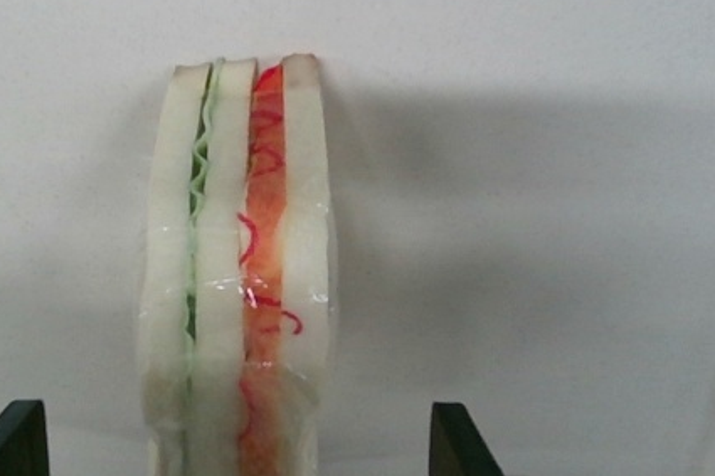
The sandwich near <238, 244> and the cream tray near <556, 128>, which one is more close to the robot fingers?
Of the sandwich near <238, 244> and the cream tray near <556, 128>, the fingers are closer to the sandwich.
